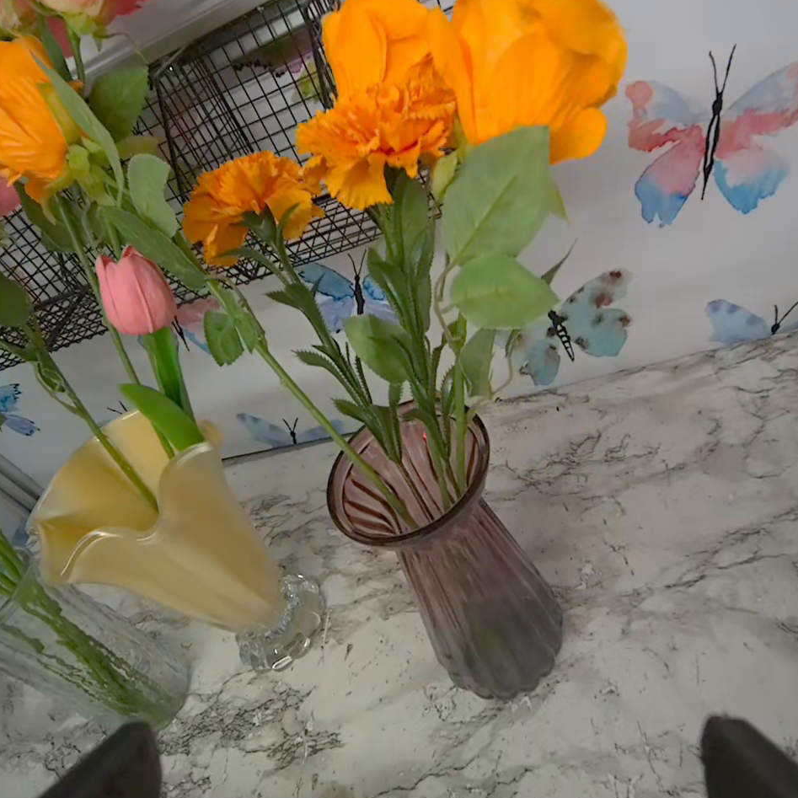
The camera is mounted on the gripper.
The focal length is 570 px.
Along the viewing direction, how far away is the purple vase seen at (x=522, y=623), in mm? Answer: 379 mm
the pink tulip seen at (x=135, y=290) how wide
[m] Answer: 0.036 m
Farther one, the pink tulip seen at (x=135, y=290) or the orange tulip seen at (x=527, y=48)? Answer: the pink tulip
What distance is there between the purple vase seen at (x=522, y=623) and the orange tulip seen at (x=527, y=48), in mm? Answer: 305 mm
